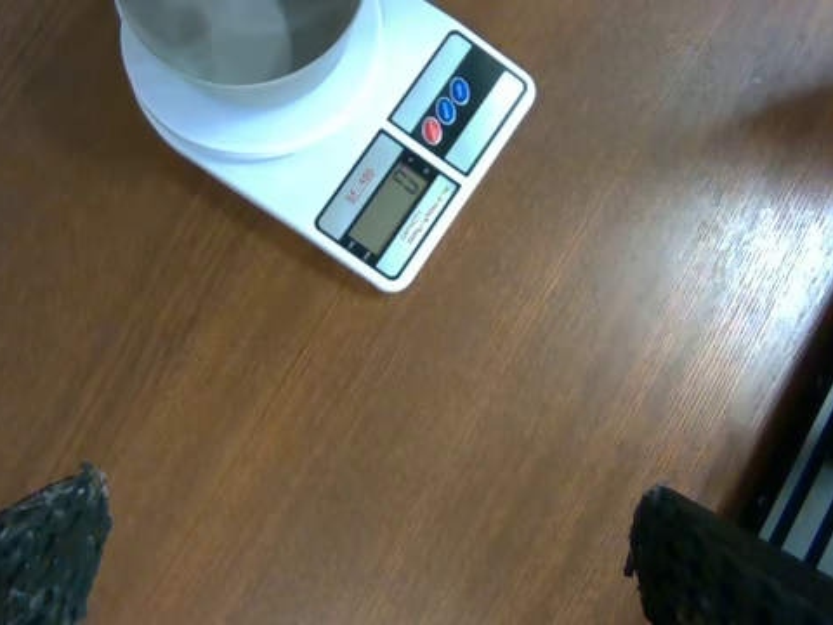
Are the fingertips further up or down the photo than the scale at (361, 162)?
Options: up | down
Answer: down
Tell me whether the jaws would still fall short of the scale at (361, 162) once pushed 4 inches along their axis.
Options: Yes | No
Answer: Yes
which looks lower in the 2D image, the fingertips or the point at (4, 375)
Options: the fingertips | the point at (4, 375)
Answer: the fingertips
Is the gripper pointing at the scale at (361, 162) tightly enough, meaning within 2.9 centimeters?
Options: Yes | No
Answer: Yes
